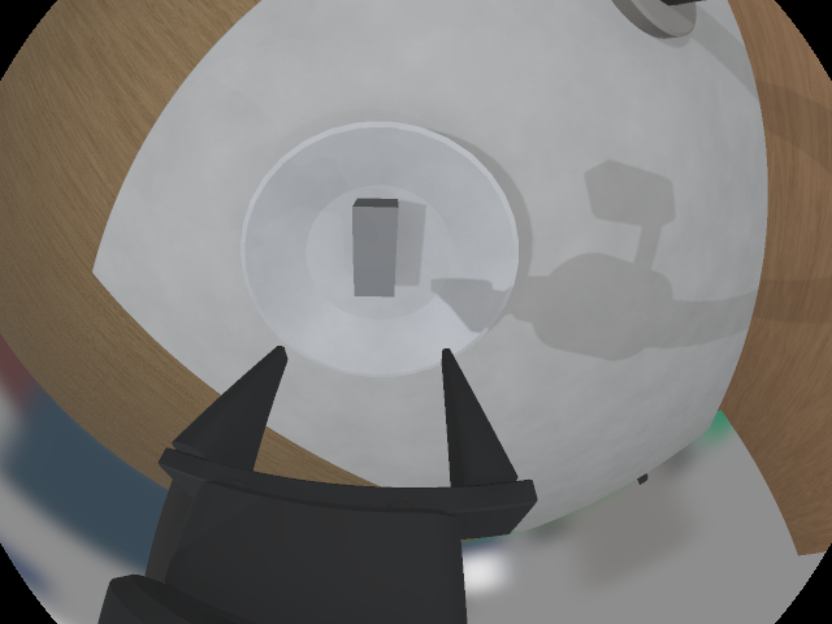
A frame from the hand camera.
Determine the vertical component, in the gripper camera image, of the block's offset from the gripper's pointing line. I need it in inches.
0.7 in up
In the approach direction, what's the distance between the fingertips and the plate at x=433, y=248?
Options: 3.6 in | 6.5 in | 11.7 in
3.6 in
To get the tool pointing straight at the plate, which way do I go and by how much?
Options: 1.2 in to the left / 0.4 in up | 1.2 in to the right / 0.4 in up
1.2 in to the right / 0.4 in up
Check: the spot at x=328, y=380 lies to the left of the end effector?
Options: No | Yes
Yes
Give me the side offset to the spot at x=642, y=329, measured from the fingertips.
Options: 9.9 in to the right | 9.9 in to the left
9.9 in to the right
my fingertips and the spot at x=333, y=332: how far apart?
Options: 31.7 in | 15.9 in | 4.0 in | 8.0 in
4.0 in
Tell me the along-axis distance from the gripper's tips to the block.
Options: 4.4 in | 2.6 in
2.6 in
